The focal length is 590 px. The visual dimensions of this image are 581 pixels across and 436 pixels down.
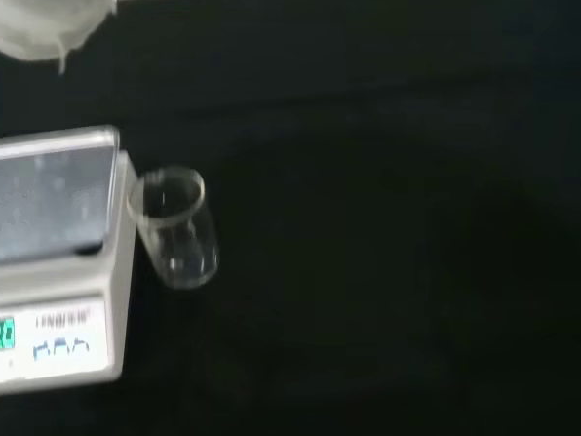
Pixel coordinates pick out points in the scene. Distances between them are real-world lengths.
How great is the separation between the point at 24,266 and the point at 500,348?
0.410 m

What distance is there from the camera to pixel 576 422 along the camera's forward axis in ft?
1.498

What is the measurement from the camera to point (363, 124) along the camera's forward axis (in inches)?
27.75

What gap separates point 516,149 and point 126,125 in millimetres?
454

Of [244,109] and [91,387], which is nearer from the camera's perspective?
[91,387]

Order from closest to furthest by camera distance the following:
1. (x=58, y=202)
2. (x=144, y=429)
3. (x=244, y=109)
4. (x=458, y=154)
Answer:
1. (x=144, y=429)
2. (x=58, y=202)
3. (x=458, y=154)
4. (x=244, y=109)

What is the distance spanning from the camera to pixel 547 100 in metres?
0.711

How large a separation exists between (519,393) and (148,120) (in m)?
0.510

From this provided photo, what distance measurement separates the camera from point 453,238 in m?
0.583

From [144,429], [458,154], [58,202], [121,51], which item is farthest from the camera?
[121,51]

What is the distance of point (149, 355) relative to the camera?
1.698 ft

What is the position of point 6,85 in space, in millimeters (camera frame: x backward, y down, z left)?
(-801, -177, 379)

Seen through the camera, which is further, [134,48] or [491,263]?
[134,48]

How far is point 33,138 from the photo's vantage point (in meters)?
0.723

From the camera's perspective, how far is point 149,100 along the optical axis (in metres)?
0.759

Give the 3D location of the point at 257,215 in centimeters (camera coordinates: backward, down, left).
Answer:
(-61.9, -0.3, 3.4)

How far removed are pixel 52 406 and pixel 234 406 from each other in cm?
15.1

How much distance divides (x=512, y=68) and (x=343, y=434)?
51.8 centimetres

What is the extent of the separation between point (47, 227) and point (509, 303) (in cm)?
41.5

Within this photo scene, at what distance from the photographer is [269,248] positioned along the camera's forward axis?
0.589 m

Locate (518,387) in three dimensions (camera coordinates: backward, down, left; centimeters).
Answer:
(-47.8, 13.5, -18.1)

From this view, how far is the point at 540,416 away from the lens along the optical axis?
46.2cm

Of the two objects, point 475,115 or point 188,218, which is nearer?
point 188,218
